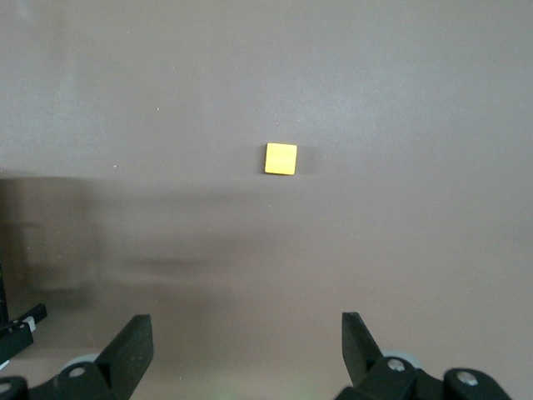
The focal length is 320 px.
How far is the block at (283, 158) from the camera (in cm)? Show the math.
Physical size: about 5.1 cm
Endpoints: (265, 157), (295, 160)
Size in the image = sqrt((295 - 265)^2 + (160 - 157)^2) = 30 px
Depth = focal length * physical size / size in the image = 320 * 5.1 / 30 = 54.4 cm
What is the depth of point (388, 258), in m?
0.614
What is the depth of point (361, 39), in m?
0.551
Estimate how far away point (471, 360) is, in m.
0.644
